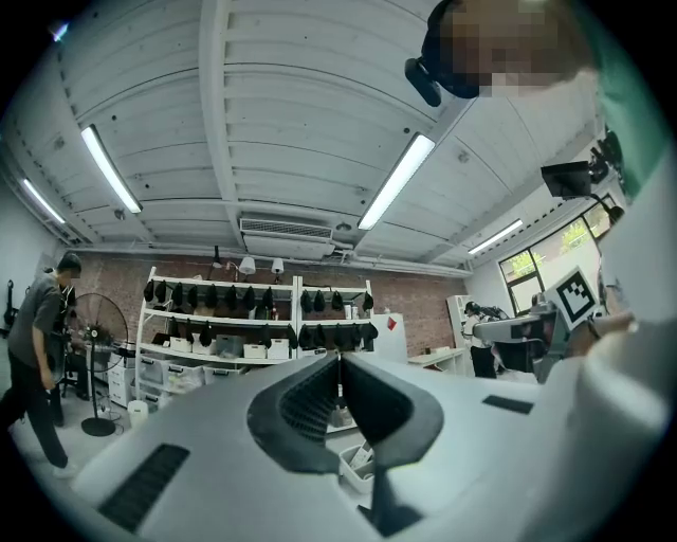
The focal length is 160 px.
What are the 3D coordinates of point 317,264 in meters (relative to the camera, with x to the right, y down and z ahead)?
(-0.354, -0.167, 2.873)

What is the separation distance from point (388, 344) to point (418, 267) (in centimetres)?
193.5

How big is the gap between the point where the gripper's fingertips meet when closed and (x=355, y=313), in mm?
2134

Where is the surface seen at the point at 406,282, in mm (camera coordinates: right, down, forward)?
(1596, 203, 3508)

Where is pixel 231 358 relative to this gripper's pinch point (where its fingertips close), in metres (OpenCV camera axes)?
(-1.149, 0.862, 1.305)

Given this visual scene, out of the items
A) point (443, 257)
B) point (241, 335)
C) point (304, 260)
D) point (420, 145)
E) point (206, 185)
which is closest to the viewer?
point (420, 145)

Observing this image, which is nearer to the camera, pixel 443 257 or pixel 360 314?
pixel 360 314

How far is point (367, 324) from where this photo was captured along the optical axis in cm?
207.4

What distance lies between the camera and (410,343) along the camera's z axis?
295.0 cm

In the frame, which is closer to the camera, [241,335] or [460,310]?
[241,335]

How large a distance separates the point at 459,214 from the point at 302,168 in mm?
2609

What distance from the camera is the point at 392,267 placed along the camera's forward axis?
3.185 meters

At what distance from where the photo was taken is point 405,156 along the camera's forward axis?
112.4 cm

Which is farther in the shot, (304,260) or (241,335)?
(304,260)

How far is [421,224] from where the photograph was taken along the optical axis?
2.588 meters

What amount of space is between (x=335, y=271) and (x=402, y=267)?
1.409 m

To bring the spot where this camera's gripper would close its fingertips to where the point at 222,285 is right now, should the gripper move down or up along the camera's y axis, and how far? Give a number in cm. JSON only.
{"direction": "down", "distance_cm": 9.4}

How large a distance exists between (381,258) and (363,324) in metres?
1.358

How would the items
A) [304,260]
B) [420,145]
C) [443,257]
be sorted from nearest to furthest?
[420,145] < [304,260] < [443,257]

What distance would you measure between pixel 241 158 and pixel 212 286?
1.525 meters

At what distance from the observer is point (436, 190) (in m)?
1.870

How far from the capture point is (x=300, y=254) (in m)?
2.672

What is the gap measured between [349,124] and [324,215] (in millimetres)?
1223

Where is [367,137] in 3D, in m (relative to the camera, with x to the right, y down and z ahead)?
(0.298, -1.350, 1.286)

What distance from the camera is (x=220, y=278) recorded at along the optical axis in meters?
2.252

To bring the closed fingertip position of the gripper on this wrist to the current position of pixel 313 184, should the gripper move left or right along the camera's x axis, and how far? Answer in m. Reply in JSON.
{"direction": "left", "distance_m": 0.302}

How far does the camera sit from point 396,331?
2215mm
